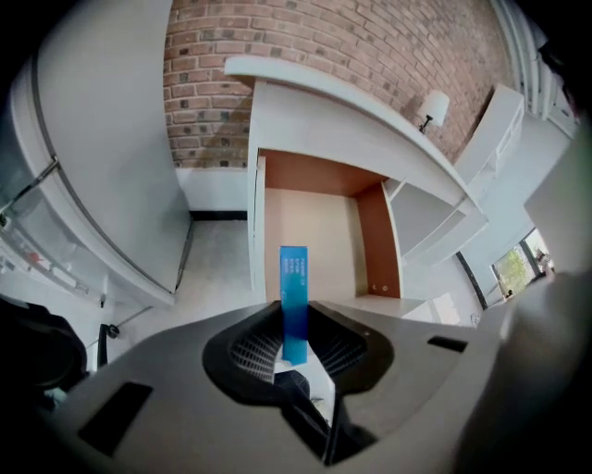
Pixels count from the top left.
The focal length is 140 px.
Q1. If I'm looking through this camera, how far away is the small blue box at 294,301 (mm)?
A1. 100

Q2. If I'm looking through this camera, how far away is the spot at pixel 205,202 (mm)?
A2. 776

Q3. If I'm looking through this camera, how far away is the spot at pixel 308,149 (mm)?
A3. 181

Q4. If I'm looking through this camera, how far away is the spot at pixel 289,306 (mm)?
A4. 100

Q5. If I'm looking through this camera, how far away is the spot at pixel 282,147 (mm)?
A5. 173

